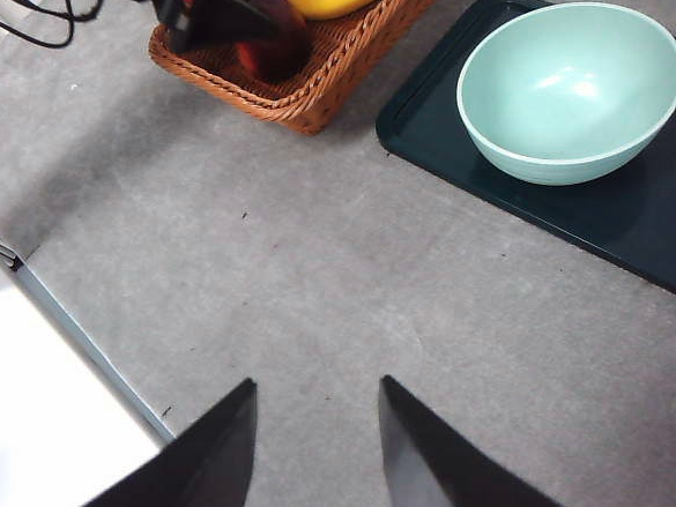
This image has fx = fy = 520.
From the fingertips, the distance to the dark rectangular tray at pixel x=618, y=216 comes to 27.2 cm.
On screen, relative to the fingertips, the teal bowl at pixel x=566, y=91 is higher.
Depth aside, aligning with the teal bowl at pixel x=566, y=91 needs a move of 17.0 cm to the right and 5.6 cm up.
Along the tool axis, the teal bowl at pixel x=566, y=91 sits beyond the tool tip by 27.0 cm.
